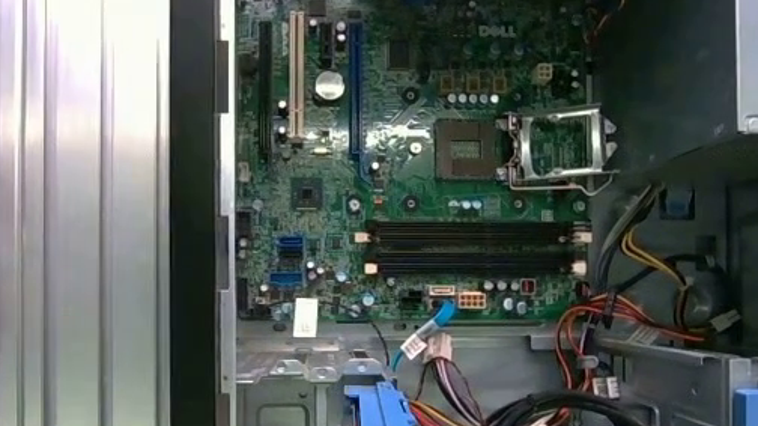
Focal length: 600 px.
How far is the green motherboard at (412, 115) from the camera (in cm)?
41.8
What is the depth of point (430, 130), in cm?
41.2
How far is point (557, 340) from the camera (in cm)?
40.0
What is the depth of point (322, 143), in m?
0.409
